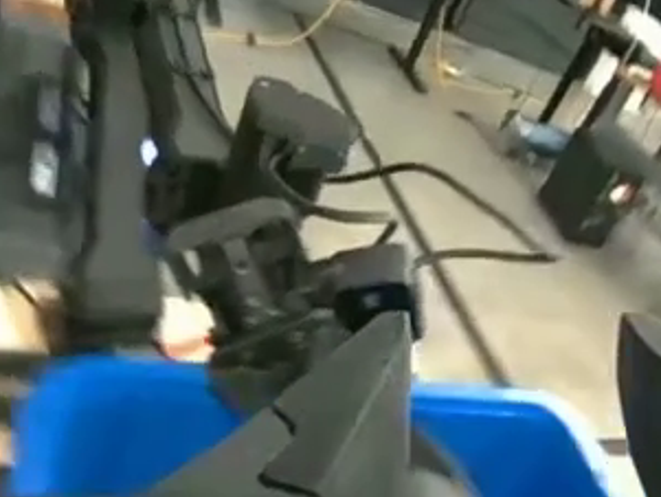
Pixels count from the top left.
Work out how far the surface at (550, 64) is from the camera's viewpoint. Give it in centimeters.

547.7 cm

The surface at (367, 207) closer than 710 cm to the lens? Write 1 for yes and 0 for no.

1

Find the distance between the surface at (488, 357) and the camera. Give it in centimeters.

253.6 cm

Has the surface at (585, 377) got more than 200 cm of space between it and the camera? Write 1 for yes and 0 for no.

1

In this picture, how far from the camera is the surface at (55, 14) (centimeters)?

147.4 cm

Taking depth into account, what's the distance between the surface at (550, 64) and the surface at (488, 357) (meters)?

3.680 m

